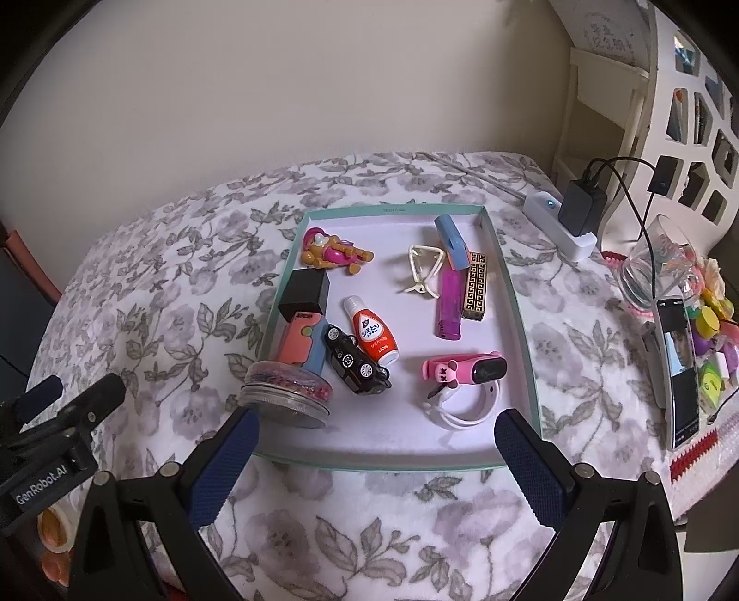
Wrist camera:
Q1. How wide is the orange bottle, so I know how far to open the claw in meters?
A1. Approx. 0.026 m.

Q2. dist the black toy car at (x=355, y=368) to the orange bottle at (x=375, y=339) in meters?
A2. Approx. 0.034 m.

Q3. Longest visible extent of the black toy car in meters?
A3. Approx. 0.067 m.

